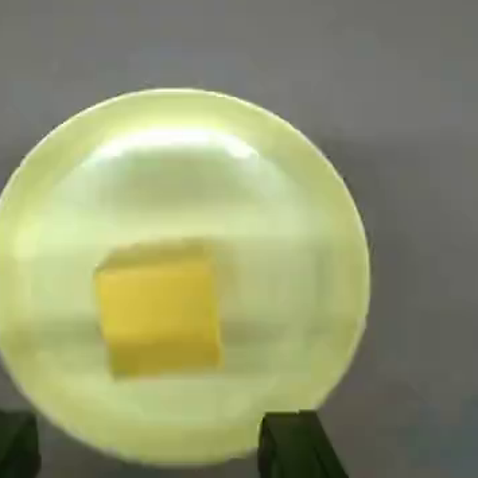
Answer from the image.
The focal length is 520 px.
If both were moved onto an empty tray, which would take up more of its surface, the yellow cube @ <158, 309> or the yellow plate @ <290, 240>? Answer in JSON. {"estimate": "the yellow plate"}
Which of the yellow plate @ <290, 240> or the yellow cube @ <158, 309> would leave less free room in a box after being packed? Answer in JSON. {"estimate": "the yellow plate"}
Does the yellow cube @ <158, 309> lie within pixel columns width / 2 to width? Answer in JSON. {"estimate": "no"}
